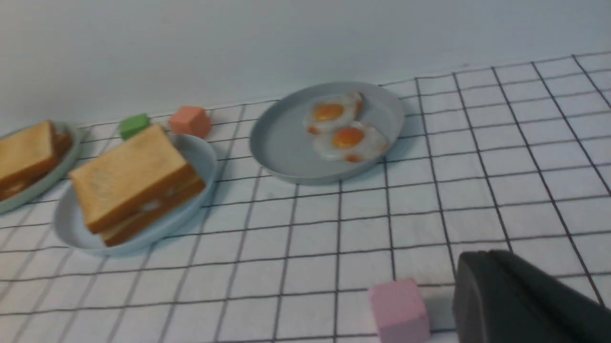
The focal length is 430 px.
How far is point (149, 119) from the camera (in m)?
0.585
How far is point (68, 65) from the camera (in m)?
0.622
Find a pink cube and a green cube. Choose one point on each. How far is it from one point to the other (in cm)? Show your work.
Pink cube: pixel (397, 304), depth ≈ 30.0 cm
Green cube: pixel (134, 124), depth ≈ 57.6 cm
Gap across the image ≈ 33.6 cm
Depth gap = 57.6 - 30.0 = 27.6 cm
Straight-line distance = √(gap across the image² + depth gap²) = √(33.6² + 27.6²) = 43.5 cm
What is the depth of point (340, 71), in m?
0.597
